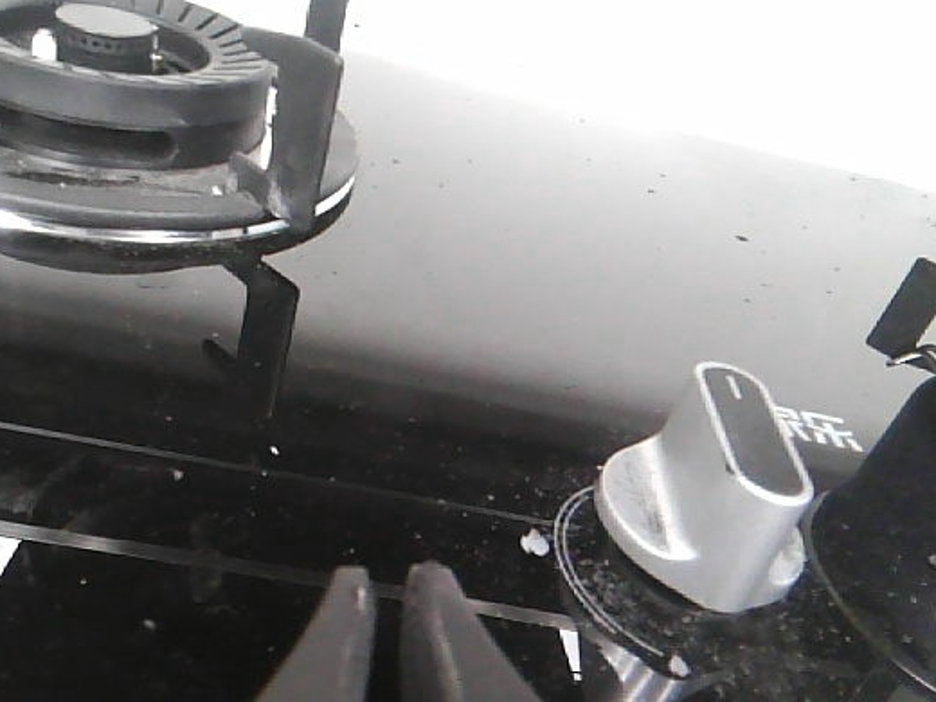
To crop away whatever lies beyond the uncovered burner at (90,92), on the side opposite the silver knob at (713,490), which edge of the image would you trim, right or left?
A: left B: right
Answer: A
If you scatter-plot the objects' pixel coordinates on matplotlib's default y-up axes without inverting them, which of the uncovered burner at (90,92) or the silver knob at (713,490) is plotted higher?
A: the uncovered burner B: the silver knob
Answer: B
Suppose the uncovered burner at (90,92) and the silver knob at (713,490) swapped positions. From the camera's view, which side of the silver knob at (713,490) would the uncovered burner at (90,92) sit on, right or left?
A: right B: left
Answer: A
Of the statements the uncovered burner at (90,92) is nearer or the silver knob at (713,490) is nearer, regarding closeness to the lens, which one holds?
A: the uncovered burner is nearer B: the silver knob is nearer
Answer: B
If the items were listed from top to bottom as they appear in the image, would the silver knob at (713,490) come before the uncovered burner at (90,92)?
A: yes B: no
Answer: B
